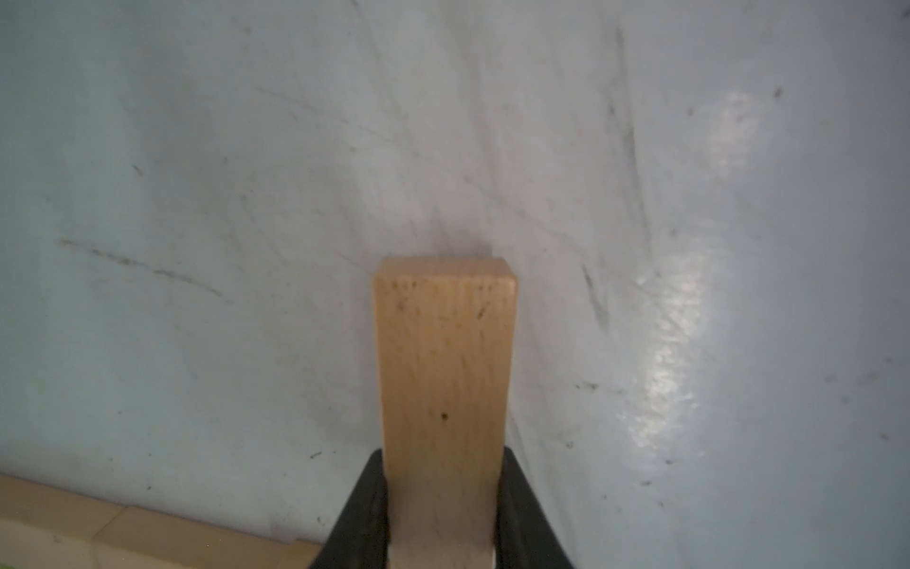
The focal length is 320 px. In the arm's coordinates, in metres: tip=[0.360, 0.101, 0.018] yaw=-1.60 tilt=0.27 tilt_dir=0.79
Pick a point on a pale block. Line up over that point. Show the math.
Pale block: at (445, 355)
Where the gripper would land: (445, 466)
Error right in the picture ≈ 0.003 m
Error up in the picture ≈ 0.042 m
Picture right, in the arm's axes = (cos(yaw), sin(yaw)) = (cos(-1.60), sin(-1.60)) = (-0.029, -1.000)
Picture up, in the arm's axes = (-sin(yaw), cos(yaw)) = (1.000, -0.029)
Move = error right × picture right + error up × picture up = 0.003 × (-0.029, -1.000) + 0.042 × (1.000, -0.029) = (0.042, -0.004) m
Goal = tip + move = (0.360, 0.101) + (0.042, -0.004) = (0.402, 0.097) m
Length of the move = √(0.042² + (-0.004)²) = 0.042 m
Lined up before the move (within 0.02 m)? 0.042 ≥ 0.02, so no
